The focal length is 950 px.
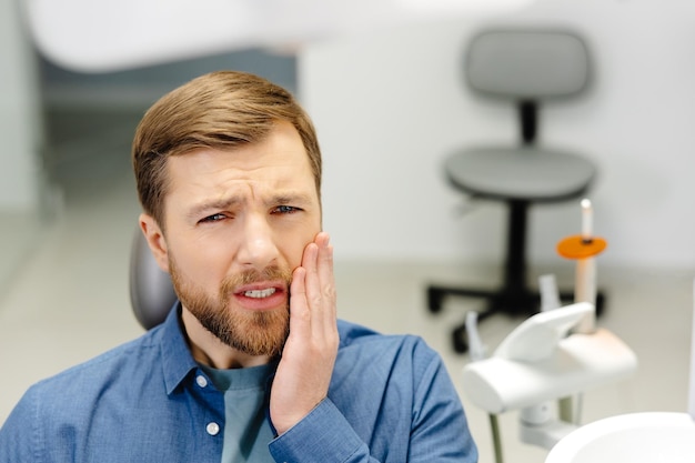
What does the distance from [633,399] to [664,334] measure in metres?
0.45

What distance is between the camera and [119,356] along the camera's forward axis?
115 centimetres

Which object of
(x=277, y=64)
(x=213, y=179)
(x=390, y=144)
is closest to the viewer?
(x=213, y=179)

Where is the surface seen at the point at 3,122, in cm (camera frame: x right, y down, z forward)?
(-133, -42, 369)

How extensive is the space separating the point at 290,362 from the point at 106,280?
265 centimetres

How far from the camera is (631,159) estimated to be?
11.0 ft

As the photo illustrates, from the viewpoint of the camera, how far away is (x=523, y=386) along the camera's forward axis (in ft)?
3.73

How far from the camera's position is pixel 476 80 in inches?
126

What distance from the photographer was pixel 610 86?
3.28 metres

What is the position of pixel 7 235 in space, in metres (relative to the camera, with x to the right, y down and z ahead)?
(-1.32, 0.02, 3.69)

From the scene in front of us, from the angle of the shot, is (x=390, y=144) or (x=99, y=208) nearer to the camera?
(x=390, y=144)

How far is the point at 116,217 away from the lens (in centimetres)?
420

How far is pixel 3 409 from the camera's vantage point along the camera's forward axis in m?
2.60

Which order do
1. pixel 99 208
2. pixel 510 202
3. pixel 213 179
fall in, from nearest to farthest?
pixel 213 179 → pixel 510 202 → pixel 99 208

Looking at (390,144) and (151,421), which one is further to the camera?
(390,144)

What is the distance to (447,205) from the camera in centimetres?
351

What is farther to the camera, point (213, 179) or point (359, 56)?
point (359, 56)

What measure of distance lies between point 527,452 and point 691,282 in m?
1.45

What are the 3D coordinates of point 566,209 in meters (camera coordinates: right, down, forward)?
(0.79, -0.08, 3.44)

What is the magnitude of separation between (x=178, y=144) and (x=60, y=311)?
2409mm

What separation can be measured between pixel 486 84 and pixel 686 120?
2.35 feet

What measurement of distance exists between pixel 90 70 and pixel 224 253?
0.56 m

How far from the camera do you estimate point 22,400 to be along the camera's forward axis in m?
1.10
